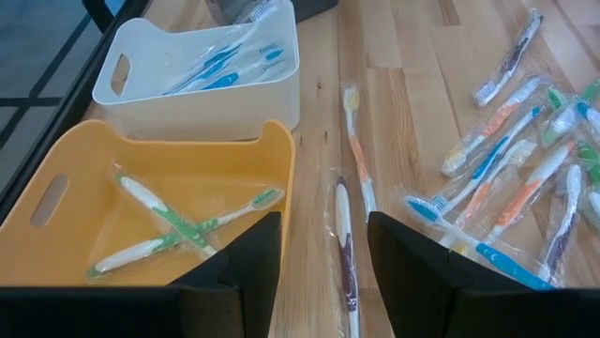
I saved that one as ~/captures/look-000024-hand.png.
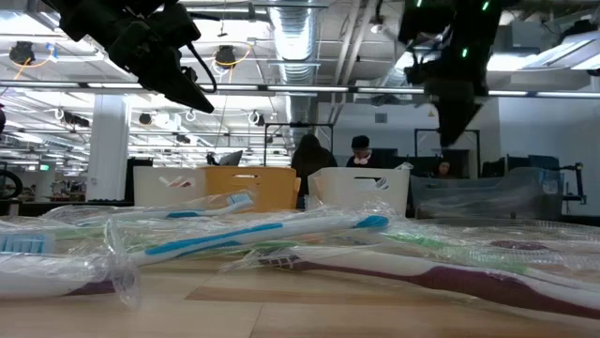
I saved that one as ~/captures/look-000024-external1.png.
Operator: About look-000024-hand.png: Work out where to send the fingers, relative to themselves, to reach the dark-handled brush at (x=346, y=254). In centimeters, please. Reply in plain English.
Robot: The fingertips need to go 2.6 centimetres right, 9.5 centimetres down and 11.8 centimetres forward.
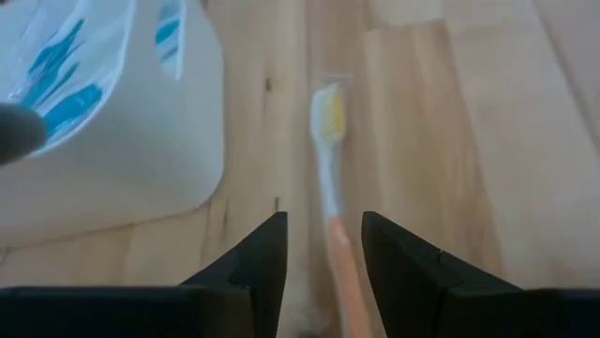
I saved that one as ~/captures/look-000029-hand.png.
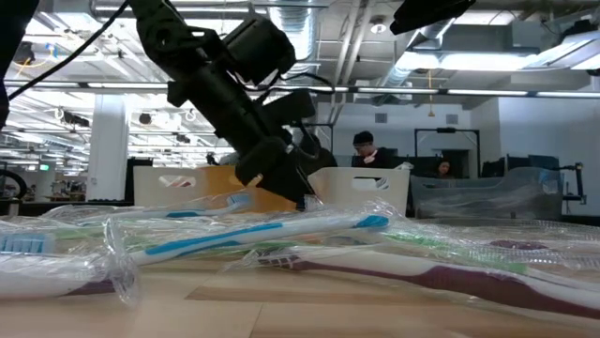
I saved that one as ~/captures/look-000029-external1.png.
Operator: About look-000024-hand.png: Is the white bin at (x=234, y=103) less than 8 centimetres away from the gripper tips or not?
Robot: No
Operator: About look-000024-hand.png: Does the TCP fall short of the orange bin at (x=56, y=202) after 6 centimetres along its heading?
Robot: Yes
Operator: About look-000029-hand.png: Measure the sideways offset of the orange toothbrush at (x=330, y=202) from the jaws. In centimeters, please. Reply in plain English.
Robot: 0.3 centimetres right to line up with the orange toothbrush at (x=330, y=202).
